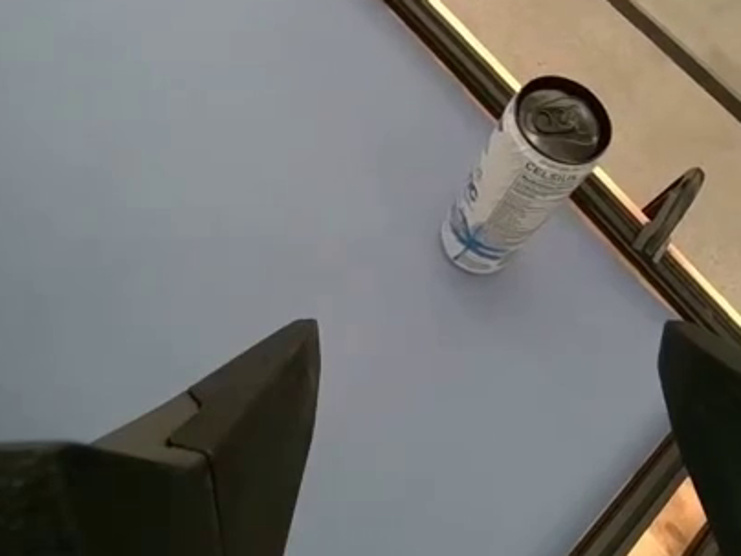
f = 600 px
**What's the grasp width for the slim can (millimetres)? A rough figure will do.**
approx. 51 millimetres

**camera to the slim can distance pls
In millimetres, please. A rough figure will do.**
approx. 318 millimetres

